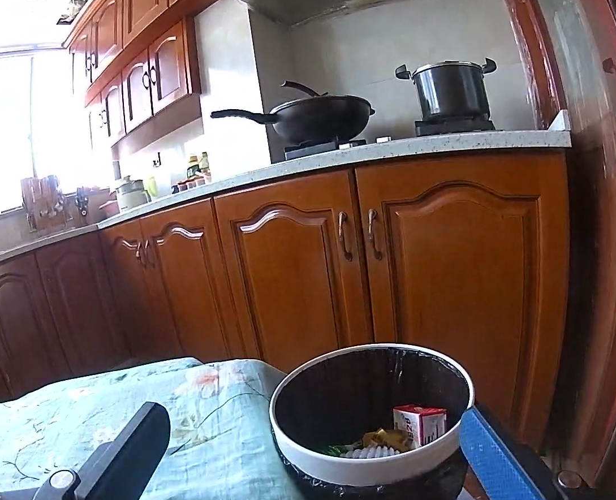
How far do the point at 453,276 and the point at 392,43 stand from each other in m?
0.93

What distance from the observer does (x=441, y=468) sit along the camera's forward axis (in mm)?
221

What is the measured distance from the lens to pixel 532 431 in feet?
2.02

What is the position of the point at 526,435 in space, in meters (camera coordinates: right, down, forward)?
(0.528, 0.420, 0.624)

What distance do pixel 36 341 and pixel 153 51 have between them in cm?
143.7

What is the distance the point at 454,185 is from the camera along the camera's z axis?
62.6cm

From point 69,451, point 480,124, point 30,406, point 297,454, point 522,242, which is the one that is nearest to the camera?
point 297,454

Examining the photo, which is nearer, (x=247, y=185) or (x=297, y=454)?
(x=297, y=454)

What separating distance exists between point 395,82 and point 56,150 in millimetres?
2017

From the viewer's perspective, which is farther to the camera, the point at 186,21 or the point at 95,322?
the point at 95,322

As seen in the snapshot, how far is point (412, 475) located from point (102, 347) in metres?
1.65

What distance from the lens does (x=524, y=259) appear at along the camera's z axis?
0.58m

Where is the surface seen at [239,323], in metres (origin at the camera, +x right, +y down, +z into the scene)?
(-0.211, 0.223, 1.040)

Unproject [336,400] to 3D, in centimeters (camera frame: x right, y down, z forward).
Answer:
(3.3, 17.5, 38.1)

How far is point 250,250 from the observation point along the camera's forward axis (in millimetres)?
939

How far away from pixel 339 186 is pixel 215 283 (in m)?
0.52

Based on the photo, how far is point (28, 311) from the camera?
1144 millimetres

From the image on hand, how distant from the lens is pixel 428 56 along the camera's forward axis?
41.38 inches

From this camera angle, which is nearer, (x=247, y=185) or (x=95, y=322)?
(x=247, y=185)

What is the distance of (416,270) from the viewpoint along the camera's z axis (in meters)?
0.71

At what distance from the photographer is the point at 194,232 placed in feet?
3.46

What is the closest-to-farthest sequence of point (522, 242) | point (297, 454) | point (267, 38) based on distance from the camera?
point (297, 454) → point (522, 242) → point (267, 38)

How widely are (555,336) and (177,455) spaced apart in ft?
2.28
